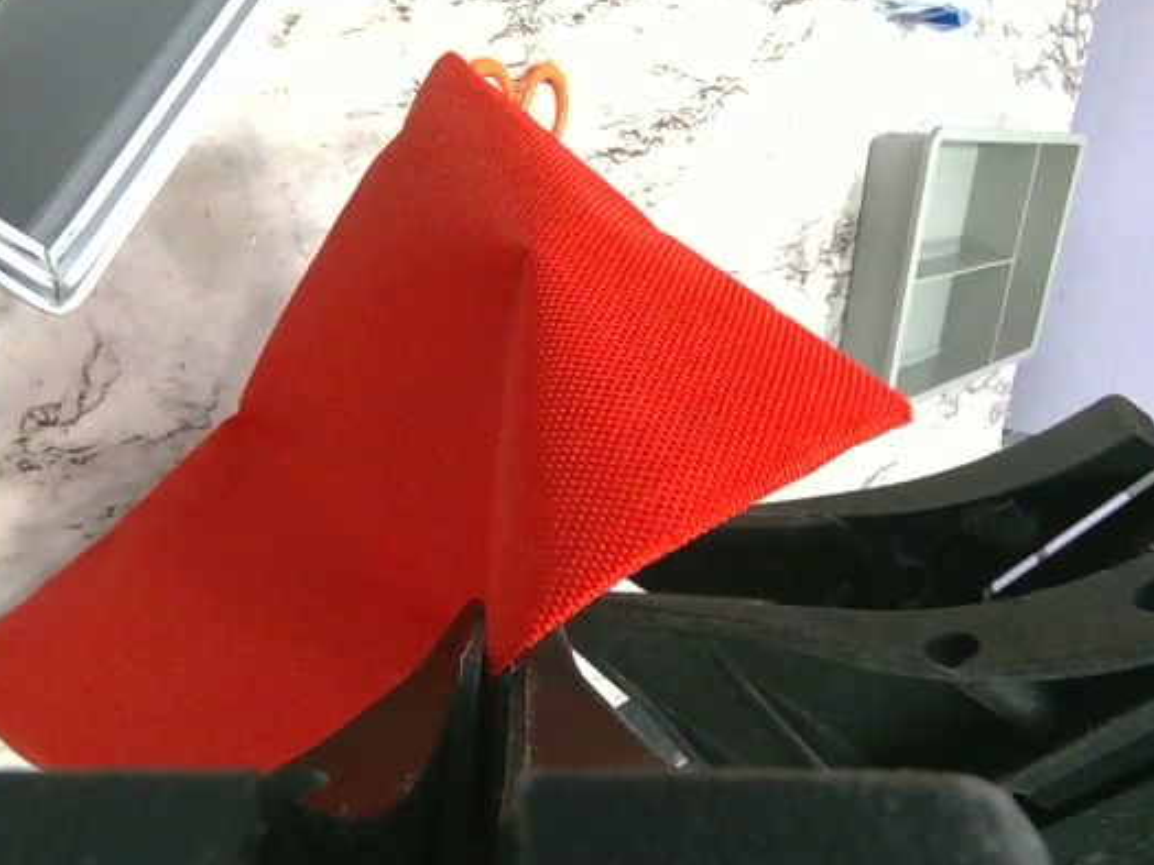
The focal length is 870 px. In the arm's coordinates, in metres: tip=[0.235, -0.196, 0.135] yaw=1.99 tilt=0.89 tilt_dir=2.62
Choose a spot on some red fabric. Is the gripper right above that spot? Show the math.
Red fabric: pixel (509, 395)
Going straight down, the gripper lands at: (383, 555)
Offset right in the picture ≈ 0.001 m
Offset up in the picture ≈ 0.040 m
Picture right, in the arm's axes = (cos(yaw), sin(yaw)) = (cos(1.99), sin(1.99)) = (-0.407, 0.913)
Picture up, in the arm's axes = (-sin(yaw), cos(yaw)) = (-0.913, -0.407)
Move = offset right · picture right + offset up · picture up = 0.001 · (-0.407, 0.913) + 0.040 · (-0.913, -0.407) = (-0.037, -0.015) m
Goal = tip + move = (0.235, -0.196) + (-0.037, -0.015) = (0.198, -0.211) m
Length of the move = √((-0.037)² + (-0.015)²) = 0.040 m
Lined up (within 0.02 m)? 0.040 ≥ 0.02, so no
